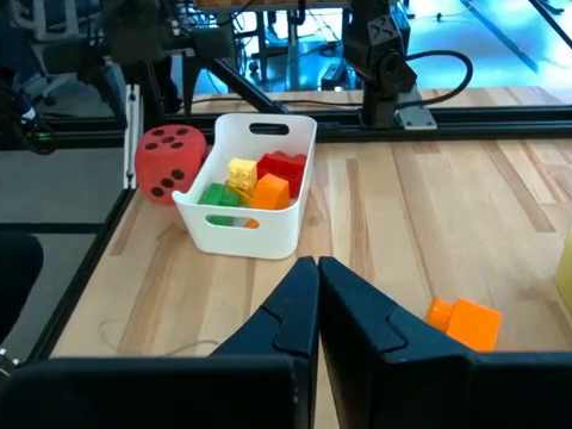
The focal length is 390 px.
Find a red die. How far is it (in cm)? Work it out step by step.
Pixel: (173, 144)
Endpoints: (155, 202), (178, 125)
Size in the image = sqrt((178 - 155)^2 + (202 - 125)^2) = 80 px
True size ≈ 10.5 cm
Depth = focal length * true size / size in the image = 390 * 10.5 / 80 = 51.2 cm
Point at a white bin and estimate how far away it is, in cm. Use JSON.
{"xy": [268, 242], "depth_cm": 42.0}
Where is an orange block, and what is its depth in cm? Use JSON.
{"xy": [464, 319], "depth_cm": 33.7}
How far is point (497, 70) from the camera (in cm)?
275.4
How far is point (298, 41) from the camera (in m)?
2.79
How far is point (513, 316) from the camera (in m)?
0.37
